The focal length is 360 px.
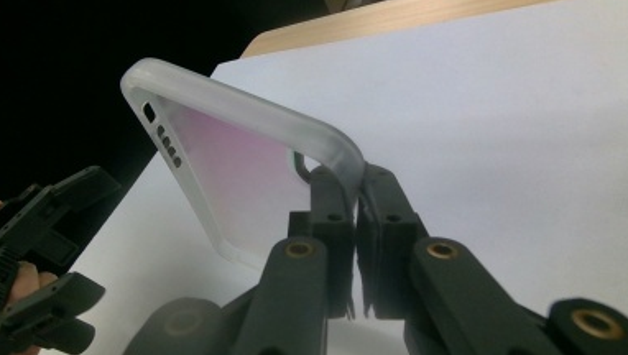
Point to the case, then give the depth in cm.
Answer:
(232, 163), 17.4 cm

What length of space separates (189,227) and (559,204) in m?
0.33

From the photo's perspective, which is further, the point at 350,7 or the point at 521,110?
the point at 350,7

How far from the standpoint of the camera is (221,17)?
107.7 centimetres

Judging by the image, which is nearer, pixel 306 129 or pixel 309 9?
pixel 306 129

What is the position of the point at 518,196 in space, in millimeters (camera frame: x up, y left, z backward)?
(-12, -126, -219)

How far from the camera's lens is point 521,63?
27.3cm

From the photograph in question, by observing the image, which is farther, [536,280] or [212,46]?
[212,46]

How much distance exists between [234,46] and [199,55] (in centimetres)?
14.1

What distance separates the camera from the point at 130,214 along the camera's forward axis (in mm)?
476

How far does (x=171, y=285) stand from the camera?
0.35 meters

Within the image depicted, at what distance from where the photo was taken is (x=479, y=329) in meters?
0.05

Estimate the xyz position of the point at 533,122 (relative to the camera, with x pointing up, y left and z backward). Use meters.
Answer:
(0.038, -0.150, -0.241)

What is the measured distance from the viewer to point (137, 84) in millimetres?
140

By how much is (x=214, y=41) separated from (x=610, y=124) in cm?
105.0

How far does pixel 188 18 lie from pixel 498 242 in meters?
1.03

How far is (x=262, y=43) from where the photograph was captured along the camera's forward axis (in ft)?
2.02

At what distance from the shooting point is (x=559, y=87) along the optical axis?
24.4cm
